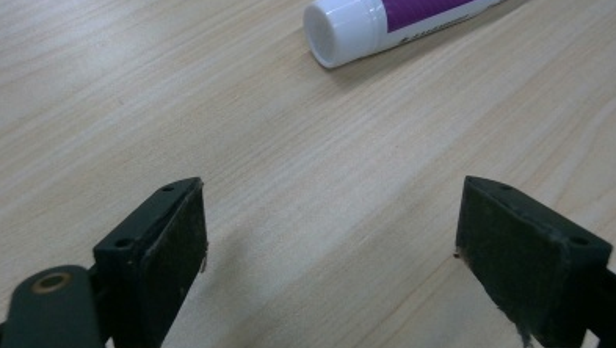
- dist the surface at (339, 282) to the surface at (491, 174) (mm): 72
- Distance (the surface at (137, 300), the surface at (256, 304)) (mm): 53
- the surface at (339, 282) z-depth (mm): 113
